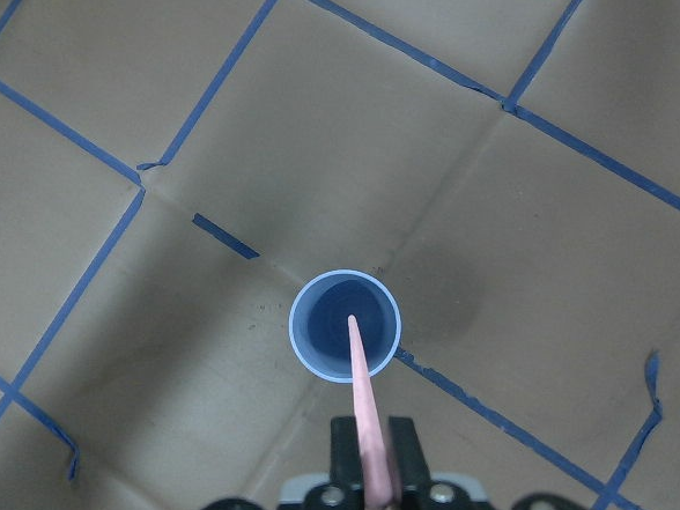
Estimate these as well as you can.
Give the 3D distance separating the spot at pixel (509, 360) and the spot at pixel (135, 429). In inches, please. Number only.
13.5
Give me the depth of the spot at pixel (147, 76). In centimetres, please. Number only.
52.4
